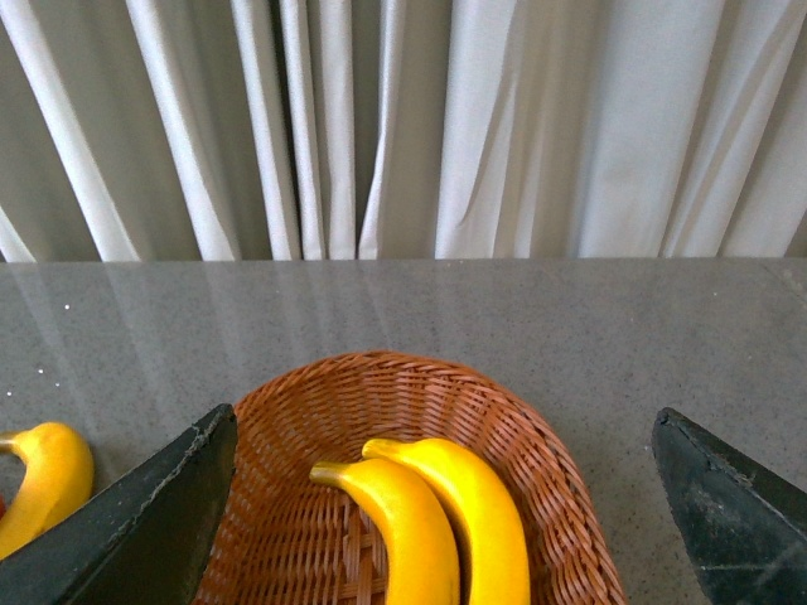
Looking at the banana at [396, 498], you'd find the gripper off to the right in this shot.
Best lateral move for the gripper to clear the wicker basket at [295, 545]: right.
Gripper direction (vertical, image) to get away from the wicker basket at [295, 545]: up.
